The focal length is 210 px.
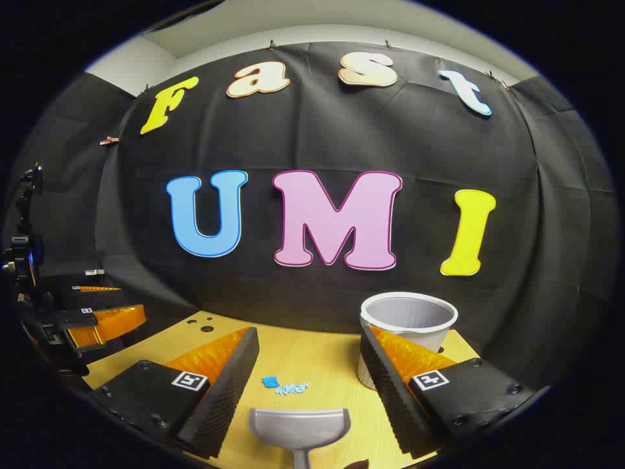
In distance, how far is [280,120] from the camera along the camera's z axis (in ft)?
1.90

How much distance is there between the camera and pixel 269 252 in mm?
629

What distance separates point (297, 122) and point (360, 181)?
29.4cm

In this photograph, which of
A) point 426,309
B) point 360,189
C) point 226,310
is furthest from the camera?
point 226,310

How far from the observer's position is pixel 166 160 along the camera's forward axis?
2.096ft

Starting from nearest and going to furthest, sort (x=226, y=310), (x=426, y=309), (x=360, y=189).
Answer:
(x=426, y=309) < (x=360, y=189) < (x=226, y=310)

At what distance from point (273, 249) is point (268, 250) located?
0.02 meters

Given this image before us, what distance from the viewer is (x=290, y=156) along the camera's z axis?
582 millimetres

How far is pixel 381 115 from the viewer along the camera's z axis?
505 mm

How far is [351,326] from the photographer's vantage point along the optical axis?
615 mm

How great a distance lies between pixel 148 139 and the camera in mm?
658

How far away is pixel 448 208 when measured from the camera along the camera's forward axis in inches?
19.13

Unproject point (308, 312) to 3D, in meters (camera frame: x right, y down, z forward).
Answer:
(-0.013, 0.288, 0.636)

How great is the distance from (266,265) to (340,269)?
0.23 metres

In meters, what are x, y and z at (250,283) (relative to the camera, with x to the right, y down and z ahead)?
(-0.209, 0.185, 0.662)

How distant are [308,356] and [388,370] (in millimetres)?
555

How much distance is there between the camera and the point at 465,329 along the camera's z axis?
511mm

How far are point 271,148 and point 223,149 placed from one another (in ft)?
0.63

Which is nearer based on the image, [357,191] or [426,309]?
[426,309]

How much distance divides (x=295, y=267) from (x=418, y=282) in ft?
1.21

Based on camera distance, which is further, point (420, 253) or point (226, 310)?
point (226, 310)

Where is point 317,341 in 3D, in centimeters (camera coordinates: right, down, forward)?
(1.9, 40.5, 61.1)
